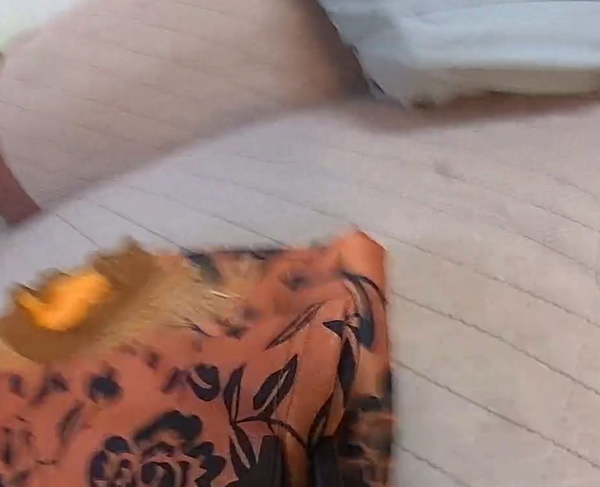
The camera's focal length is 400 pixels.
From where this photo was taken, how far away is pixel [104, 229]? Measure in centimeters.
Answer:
Depth: 33.4 centimeters.
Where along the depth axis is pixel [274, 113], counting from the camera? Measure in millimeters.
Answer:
I'd say 396 millimeters.
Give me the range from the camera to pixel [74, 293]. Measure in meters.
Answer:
Maybe 0.257 meters.
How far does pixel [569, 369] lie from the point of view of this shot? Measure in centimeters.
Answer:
The camera is 14.5 centimeters from pixel [569, 369].
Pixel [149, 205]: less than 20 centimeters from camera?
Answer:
No.
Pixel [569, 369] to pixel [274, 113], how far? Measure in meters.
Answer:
Around 0.345 meters, point to point.
